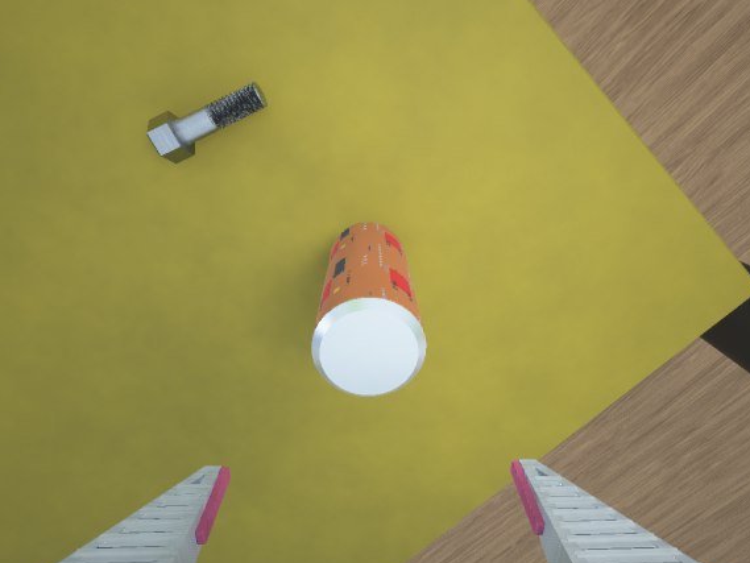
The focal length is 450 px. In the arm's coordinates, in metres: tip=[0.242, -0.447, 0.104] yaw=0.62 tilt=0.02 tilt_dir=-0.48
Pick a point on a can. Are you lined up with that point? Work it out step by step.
Can: at (368, 315)
Spot straight below the gripper: (370, 341)
Error right in the picture: about -0.001 m
Error up in the picture: about 0.013 m
Picture right, in the arm's axes = (cos(yaw), sin(yaw)) = (cos(0.62), sin(0.62)) = (0.814, 0.581)
Picture up, in the arm's axes = (-sin(yaw), cos(yaw)) = (-0.581, 0.814)
Move = error right * picture right + error up * picture up = -0.001 * (0.814, 0.581) + 0.013 * (-0.581, 0.814) = (-0.008, 0.010) m
Target = tip + move = (0.242, -0.447) + (-0.008, 0.010) = (0.234, -0.437) m
Distance to move = sqrt((-0.008)^2 + 0.010^2) = 0.013 m
Lined up (within 0.02 m)? 0.013 < 0.02, so yes
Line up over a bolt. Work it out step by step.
Bolt: at (202, 123)
Spot straight below the gripper: (370, 341)
Error right in the picture: about -0.099 m
Error up in the picture: about 0.085 m
Picture right, in the arm's axes = (cos(yaw), sin(yaw)) = (cos(0.62), sin(0.62)) = (0.814, 0.581)
Picture up, in the arm's axes = (-sin(yaw), cos(yaw)) = (-0.581, 0.814)
Move = error right * picture right + error up * picture up = -0.099 * (0.814, 0.581) + 0.085 * (-0.581, 0.814) = (-0.130, 0.012) m
Target = tip + move = (0.242, -0.447) + (-0.130, 0.012) = (0.112, -0.435) m
Distance to move = sqrt((-0.130)^2 + 0.012^2) = 0.131 m
Already lined up (within 0.02 m)? 0.131 >= 0.02, so no
